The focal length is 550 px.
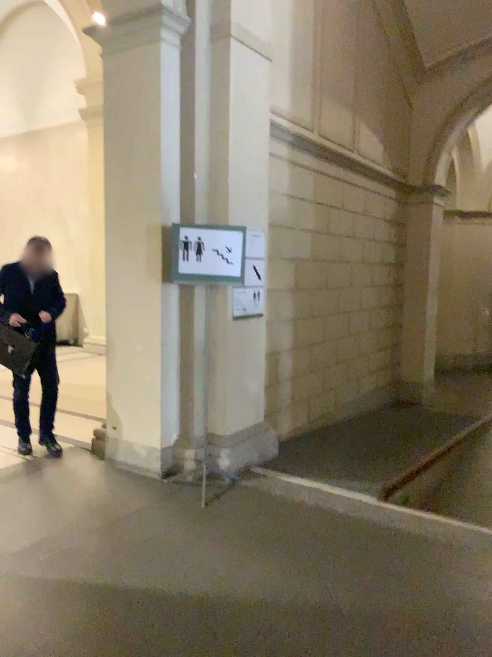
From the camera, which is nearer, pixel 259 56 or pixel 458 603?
pixel 458 603

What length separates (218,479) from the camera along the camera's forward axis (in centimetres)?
388

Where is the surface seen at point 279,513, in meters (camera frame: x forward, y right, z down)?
(3.44, 0.20, 1.18)

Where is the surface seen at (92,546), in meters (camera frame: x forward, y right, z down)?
(2.97, -0.84, 1.20)

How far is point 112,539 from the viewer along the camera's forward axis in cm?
306

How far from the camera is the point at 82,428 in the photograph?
16.3ft

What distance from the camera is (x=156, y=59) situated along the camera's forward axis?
3.79 metres

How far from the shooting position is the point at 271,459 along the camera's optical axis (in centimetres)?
440

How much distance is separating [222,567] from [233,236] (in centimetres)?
207

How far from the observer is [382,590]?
2604 mm

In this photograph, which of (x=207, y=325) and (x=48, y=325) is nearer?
(x=207, y=325)

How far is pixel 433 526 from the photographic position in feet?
10.7

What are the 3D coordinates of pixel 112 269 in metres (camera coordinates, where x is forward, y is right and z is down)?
(4.02, -0.99, -0.42)

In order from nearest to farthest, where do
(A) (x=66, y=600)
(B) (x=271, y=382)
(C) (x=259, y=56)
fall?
(A) (x=66, y=600) < (C) (x=259, y=56) < (B) (x=271, y=382)

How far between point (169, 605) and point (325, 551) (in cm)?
93

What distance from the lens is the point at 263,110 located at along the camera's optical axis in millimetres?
4180

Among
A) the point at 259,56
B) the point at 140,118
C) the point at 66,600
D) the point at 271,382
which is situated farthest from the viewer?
the point at 271,382

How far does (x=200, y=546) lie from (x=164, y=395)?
1245mm

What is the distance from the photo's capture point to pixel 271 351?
4.86m

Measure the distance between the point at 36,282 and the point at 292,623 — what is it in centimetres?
308

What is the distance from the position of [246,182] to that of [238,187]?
0.33 ft

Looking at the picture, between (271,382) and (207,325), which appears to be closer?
(207,325)

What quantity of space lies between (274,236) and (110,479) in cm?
246
